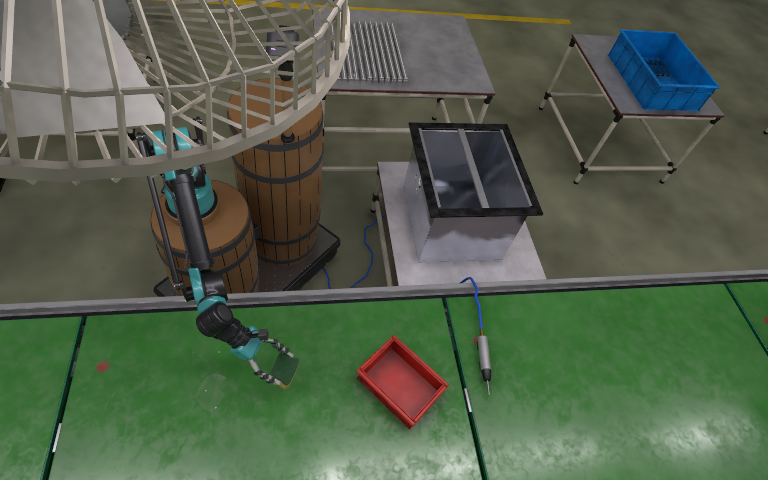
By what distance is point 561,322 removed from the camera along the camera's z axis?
72.23 inches

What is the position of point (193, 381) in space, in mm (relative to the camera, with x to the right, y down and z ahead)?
(-588, 437, 1530)

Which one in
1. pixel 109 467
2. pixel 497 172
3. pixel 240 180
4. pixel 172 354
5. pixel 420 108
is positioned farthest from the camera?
pixel 420 108

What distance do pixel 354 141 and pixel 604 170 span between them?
5.516 ft

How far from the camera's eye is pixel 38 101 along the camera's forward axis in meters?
0.289

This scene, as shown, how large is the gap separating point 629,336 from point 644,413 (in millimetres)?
285

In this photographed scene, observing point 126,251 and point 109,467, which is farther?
point 126,251

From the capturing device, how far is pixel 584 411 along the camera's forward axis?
1643 mm

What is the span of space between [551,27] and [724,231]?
7.916ft

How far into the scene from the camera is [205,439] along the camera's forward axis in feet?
4.718

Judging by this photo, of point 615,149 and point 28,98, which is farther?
point 615,149

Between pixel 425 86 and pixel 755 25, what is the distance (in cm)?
476.7

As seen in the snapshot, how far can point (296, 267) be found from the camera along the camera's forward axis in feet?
8.235

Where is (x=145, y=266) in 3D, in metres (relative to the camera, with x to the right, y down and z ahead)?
(-1.241, 0.138, 2.578)

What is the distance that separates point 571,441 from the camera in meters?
1.578

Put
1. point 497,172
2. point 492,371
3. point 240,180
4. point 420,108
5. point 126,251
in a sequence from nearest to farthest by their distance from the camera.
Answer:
point 492,371
point 240,180
point 497,172
point 126,251
point 420,108

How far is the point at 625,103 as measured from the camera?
2.946 m

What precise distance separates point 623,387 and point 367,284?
1370 mm

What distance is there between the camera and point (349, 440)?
1490 mm

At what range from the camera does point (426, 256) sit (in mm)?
2297

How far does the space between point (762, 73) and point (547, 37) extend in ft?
6.788

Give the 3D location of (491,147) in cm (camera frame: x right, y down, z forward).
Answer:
(53.1, -45.7, 245.0)

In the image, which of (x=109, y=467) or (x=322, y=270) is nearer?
(x=109, y=467)
